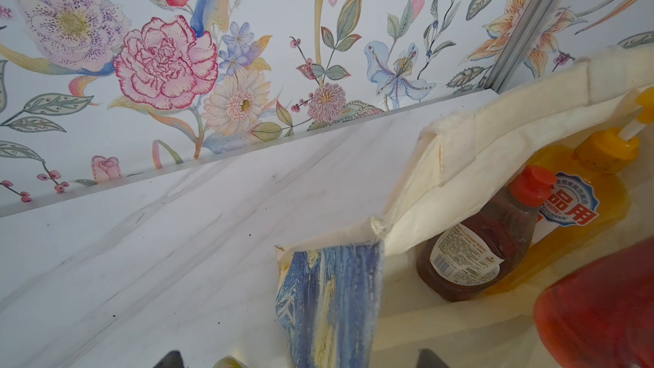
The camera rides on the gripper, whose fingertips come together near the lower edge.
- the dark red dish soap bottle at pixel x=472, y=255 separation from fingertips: 280 millimeters.
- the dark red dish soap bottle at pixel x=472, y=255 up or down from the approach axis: Down.
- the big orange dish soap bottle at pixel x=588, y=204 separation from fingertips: 295 millimeters.
